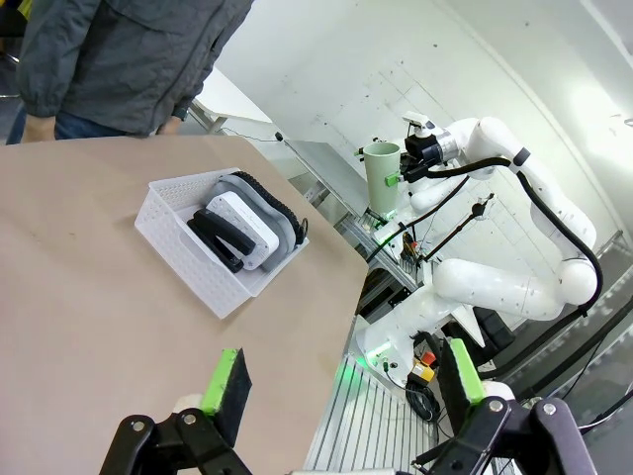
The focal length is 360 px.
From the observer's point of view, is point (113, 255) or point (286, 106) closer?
point (113, 255)

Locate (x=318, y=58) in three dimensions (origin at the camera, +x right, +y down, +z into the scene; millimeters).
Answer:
(-49, -2012, 3276)

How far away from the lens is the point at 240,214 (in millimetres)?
586

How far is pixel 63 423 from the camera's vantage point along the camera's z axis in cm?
23.0

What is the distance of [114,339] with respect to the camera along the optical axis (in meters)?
0.335

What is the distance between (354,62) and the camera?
3.219m

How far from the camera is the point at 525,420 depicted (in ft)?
0.286

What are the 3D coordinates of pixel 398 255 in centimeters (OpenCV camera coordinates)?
(45.7, -0.1, 215.7)

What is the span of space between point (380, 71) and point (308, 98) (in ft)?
2.576

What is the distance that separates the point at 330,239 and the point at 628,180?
10.858 feet

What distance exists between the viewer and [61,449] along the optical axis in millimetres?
211

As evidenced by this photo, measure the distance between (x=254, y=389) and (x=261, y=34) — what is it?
10.344 feet

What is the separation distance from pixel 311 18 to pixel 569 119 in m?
2.639

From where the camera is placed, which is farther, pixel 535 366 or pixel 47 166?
pixel 535 366

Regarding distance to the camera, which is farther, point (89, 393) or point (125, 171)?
point (125, 171)

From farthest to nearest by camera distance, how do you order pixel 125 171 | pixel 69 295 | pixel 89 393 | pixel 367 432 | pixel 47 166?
pixel 367 432 > pixel 125 171 > pixel 47 166 > pixel 69 295 > pixel 89 393

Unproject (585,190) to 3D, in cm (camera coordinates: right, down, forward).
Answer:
(267.8, -67.0, 294.0)

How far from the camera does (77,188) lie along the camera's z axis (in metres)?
0.427

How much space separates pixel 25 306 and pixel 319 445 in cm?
52.7

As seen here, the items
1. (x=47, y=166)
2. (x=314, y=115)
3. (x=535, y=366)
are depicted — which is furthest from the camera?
(x=314, y=115)

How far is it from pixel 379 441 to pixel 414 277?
1508 millimetres

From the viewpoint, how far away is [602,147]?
8.324 ft

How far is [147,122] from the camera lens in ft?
2.085
